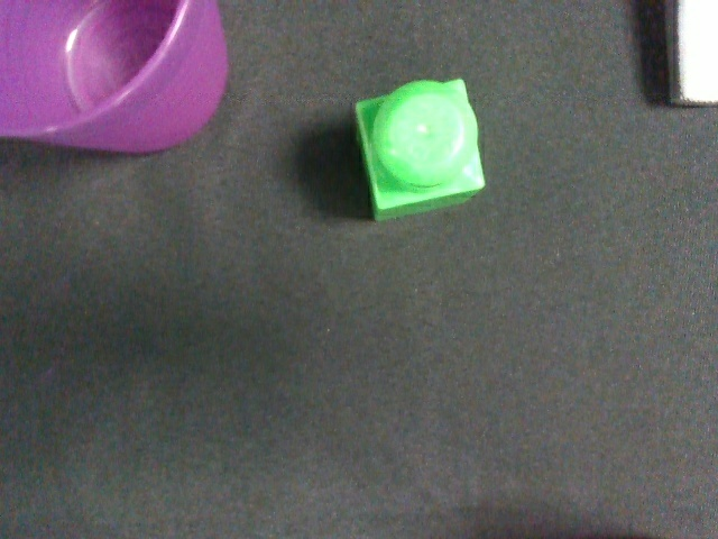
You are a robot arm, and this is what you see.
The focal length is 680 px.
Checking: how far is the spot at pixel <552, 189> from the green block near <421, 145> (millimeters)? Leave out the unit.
74
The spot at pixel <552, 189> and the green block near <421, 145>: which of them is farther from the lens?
spot at pixel <552, 189>
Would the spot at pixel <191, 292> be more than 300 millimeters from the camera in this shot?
Nope
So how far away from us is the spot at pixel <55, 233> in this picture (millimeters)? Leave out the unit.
229
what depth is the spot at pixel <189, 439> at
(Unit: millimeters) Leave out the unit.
229
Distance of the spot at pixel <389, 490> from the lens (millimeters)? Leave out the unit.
228
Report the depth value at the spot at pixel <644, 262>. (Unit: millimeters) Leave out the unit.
227
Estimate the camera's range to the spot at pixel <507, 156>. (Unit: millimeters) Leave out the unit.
227
